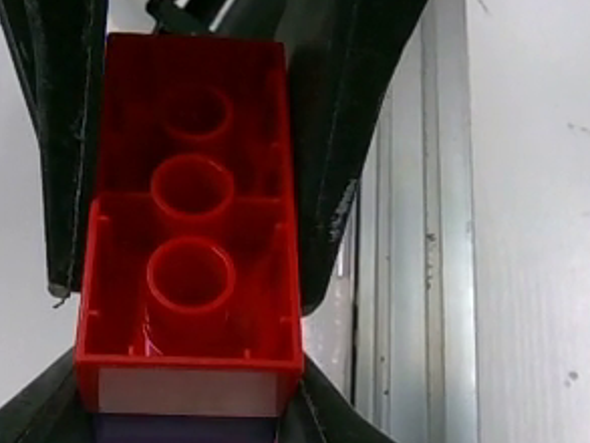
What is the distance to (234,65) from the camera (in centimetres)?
14.2

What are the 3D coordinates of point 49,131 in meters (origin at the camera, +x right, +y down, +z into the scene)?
(-0.036, -0.013, 0.113)

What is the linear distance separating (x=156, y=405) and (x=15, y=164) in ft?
1.738

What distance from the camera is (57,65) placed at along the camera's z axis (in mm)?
109

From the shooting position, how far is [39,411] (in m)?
0.102

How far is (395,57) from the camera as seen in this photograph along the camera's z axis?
12.0cm

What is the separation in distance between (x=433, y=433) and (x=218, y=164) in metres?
0.314

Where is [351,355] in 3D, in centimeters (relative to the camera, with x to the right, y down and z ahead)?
(3.1, 7.5, 44.2)

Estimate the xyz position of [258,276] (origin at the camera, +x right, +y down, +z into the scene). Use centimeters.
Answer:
(-0.6, 0.9, 12.4)

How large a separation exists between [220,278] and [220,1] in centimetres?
29.7

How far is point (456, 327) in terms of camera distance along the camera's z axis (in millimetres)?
426

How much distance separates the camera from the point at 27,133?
0.617 m

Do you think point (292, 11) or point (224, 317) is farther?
point (292, 11)

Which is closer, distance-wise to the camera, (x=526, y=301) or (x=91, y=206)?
(x=91, y=206)

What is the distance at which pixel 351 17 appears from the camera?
0.381 feet

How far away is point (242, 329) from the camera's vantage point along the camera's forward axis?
11.9 cm

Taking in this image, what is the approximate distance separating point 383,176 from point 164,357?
0.391 metres

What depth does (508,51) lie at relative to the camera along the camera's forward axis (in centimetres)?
49.9

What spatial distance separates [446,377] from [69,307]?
0.253 metres

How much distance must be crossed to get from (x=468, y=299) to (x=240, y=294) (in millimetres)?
327

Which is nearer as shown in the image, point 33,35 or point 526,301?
point 33,35

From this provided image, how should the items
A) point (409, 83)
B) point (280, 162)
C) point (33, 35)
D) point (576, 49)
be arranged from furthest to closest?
point (409, 83), point (576, 49), point (280, 162), point (33, 35)

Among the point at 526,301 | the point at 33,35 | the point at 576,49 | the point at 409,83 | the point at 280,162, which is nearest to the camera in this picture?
the point at 33,35
